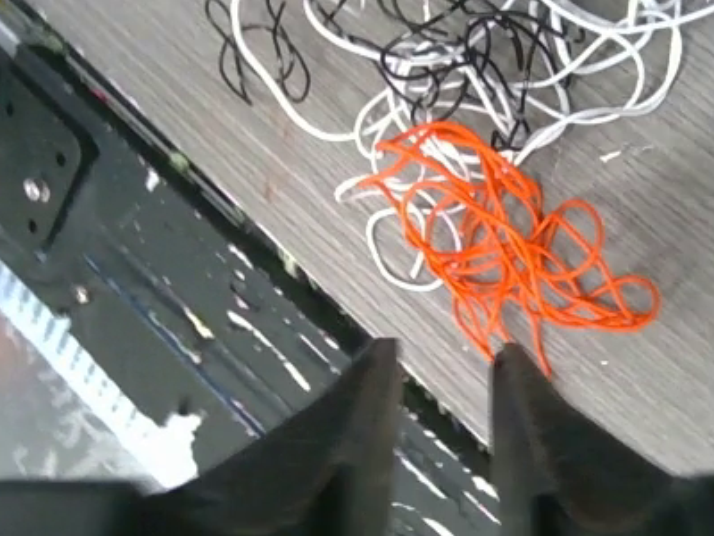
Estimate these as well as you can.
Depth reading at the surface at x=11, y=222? approximately 41cm
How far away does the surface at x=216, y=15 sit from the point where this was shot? approximately 33cm
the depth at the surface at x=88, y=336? approximately 40cm
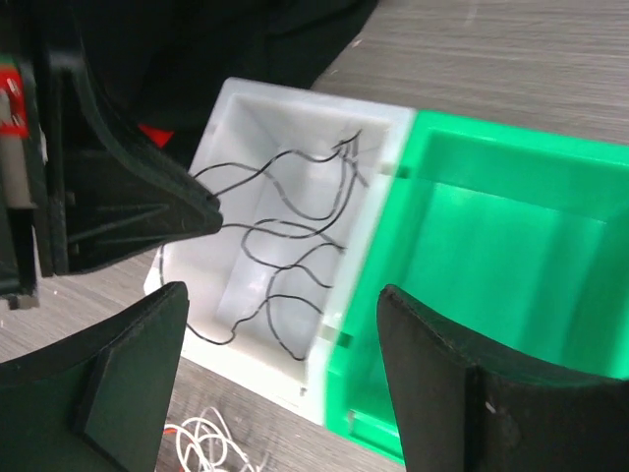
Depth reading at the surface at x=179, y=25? approximately 31cm
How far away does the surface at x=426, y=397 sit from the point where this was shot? approximately 10cm
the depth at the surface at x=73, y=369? approximately 7cm
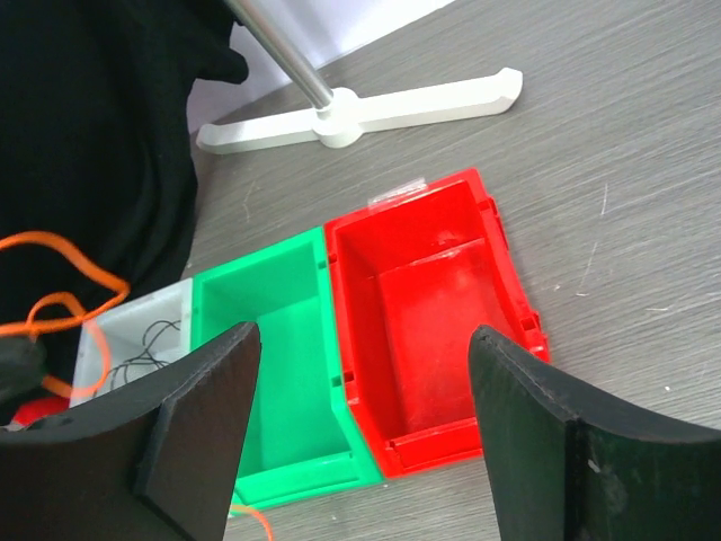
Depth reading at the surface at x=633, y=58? approximately 42cm
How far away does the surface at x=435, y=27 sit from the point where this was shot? approximately 54cm
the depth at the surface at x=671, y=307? approximately 32cm
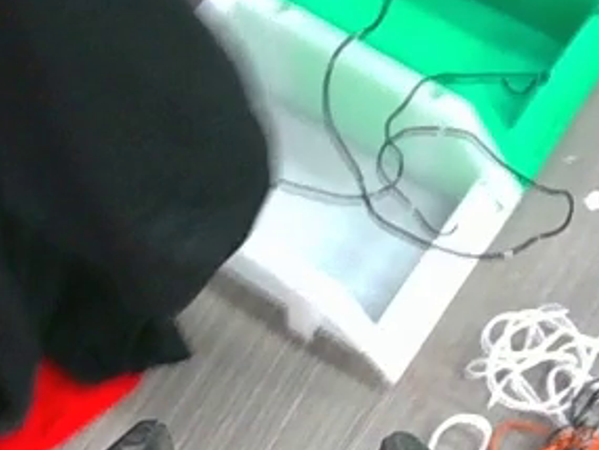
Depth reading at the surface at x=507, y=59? approximately 54cm
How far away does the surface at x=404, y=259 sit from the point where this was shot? approximately 49cm
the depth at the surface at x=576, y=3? approximately 51cm
